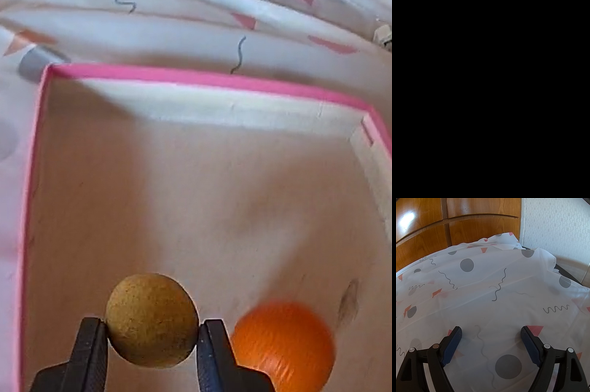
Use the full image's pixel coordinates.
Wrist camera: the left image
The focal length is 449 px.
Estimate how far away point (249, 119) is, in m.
0.238
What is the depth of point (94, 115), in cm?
22.0
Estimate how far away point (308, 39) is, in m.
0.283
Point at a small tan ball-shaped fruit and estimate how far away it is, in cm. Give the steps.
Location: (152, 320)
Edge pixels: (152, 273), (152, 368)
Size in the image = 368 - 273 = 95 px
Actual size ~ 2.6 cm
Distance = focal length * actual size / size in the image = 449 * 2.6 / 95 = 12.3 cm
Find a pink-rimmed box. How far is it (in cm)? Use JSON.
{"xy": [226, 192], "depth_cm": 21.3}
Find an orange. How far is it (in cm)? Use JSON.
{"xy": [286, 352], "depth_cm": 13.7}
